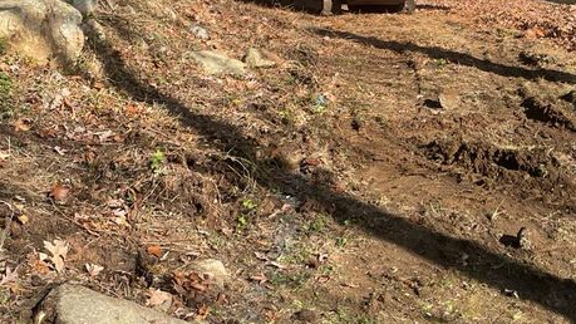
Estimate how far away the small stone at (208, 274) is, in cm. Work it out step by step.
Edge pixels: (187, 265), (230, 280)
Actual size ≈ 25.8 cm
Size in pixels = √((230 − 187)² + (280 − 265)²) = 46 px
Focal length ≈ 820 px
Distance from the camera = focal length × actual size ÷ size in pixels = 820 × 25.8 ÷ 46 = 459.9 cm
